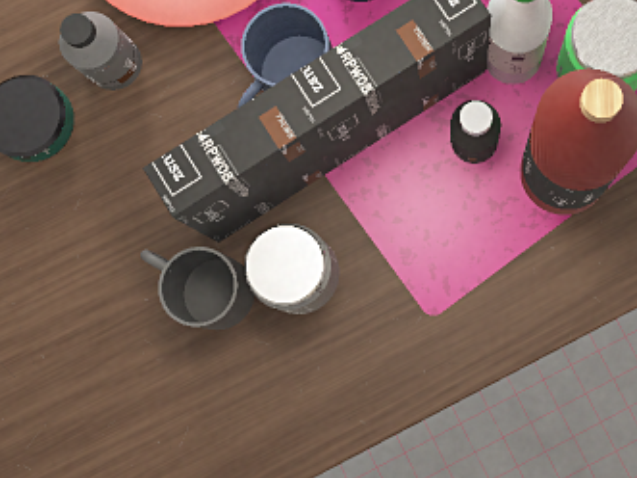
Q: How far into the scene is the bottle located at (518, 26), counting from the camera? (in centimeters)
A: 96.8 centimeters
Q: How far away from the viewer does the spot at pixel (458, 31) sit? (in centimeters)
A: 95.1 centimeters
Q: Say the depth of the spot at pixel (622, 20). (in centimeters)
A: 99.7 centimeters
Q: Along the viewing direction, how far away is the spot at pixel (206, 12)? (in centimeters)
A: 115.9 centimeters
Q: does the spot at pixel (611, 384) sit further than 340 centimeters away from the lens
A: no
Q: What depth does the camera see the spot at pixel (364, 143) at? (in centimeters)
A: 111.6 centimeters
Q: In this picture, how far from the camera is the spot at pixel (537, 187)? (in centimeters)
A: 103.1 centimeters
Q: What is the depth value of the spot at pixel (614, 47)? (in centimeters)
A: 99.5 centimeters
